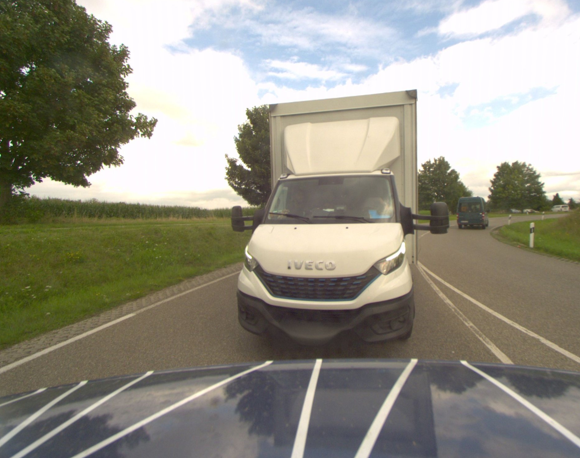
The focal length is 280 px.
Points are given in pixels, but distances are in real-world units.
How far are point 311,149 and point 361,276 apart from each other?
8.16 ft

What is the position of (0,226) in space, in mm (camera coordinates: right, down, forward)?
(-11232, -140, 12491)

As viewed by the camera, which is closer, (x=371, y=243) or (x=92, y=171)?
(x=371, y=243)

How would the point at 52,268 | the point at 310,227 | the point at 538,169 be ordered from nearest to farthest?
1. the point at 310,227
2. the point at 52,268
3. the point at 538,169

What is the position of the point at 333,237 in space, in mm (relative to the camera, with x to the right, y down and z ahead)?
(488, 83, 2951)

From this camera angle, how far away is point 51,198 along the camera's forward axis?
24539 millimetres

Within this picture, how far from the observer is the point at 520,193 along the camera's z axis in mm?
50393

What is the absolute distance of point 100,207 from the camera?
85.8 feet

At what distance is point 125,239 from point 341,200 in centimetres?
760

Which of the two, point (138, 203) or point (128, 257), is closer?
point (128, 257)

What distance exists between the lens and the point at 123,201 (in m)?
30.7

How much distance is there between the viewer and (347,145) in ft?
13.9

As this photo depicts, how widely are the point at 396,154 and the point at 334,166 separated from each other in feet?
3.59

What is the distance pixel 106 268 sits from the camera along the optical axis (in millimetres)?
7992

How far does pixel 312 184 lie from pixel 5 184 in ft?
45.5

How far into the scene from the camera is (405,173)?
4.43 metres

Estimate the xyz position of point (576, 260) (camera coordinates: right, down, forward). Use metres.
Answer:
(9.61, 1.06, 8.38)

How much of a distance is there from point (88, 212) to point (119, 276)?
71.3 feet

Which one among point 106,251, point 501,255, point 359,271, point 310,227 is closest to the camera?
point 359,271

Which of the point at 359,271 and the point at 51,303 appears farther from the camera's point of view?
the point at 51,303

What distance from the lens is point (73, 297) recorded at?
6.57 meters

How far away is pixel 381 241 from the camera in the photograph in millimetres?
3052

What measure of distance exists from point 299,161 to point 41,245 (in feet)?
23.5
